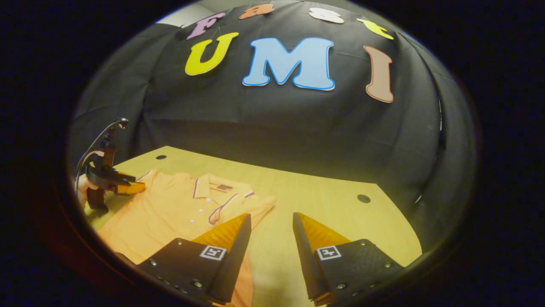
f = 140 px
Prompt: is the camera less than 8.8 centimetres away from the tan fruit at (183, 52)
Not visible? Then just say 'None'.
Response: None

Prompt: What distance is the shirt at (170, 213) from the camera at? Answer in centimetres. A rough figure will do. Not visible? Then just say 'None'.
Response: Estimated at 21 centimetres.

